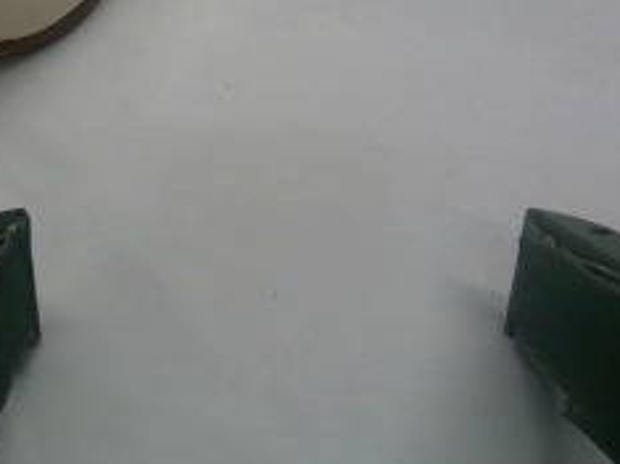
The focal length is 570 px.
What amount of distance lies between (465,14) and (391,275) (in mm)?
90

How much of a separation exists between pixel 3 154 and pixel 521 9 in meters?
0.14

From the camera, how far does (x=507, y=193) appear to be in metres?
0.13

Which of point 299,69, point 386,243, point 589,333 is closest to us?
point 589,333

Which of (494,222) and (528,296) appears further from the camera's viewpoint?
(494,222)

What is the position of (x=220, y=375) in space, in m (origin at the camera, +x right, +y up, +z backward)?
(-0.016, -0.025, -0.100)

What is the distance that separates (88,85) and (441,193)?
0.286ft

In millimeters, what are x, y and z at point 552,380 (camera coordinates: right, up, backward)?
(33, -21, -86)

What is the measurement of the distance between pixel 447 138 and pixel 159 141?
0.07 m

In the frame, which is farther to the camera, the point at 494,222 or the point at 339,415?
the point at 494,222

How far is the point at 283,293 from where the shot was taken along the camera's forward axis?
109 millimetres

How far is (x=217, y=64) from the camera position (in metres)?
0.14

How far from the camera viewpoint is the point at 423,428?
0.10 meters

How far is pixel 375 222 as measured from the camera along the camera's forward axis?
0.396 ft

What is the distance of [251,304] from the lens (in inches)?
4.23

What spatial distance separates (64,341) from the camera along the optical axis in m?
0.09

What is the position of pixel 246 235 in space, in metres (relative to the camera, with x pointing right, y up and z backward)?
(-0.013, -0.001, -0.115)

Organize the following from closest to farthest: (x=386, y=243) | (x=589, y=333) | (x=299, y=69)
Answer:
1. (x=589, y=333)
2. (x=386, y=243)
3. (x=299, y=69)

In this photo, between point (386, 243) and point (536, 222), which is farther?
point (386, 243)

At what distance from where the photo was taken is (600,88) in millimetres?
152

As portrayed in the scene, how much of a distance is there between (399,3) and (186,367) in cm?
11.9

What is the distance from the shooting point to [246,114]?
0.13 m

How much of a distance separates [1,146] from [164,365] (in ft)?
0.22
